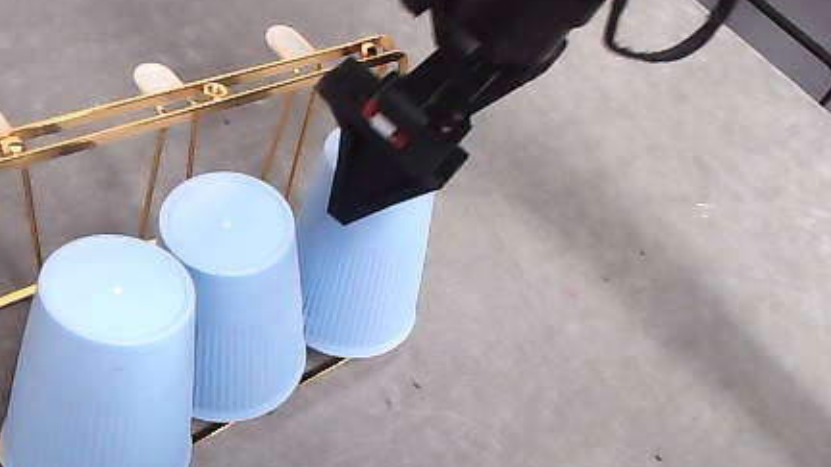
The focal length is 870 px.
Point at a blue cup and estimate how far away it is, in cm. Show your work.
Pixel: (97, 417)
Endpoints: (18, 359), (190, 398)
Apparent size = sqrt((190 - 18)^2 + (398 - 359)^2) = 176 px
Actual size: about 7.0 cm
Distance = focal length * actual size / apparent size = 870 * 7.0 / 176 = 34.6 cm
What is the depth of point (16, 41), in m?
0.612
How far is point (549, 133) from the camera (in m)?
0.745
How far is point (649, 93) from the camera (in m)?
0.834
